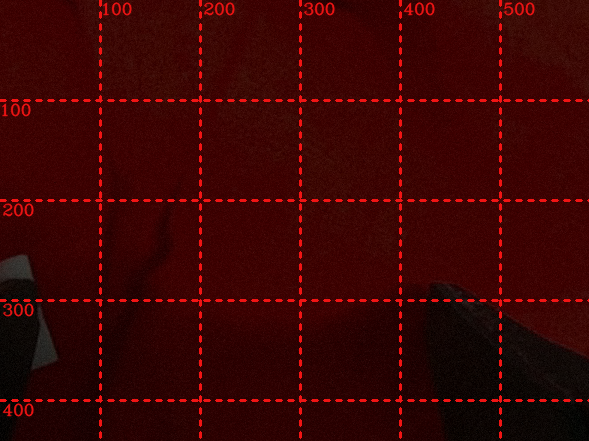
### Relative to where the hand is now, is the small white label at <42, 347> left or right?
left

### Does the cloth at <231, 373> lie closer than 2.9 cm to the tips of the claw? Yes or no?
yes

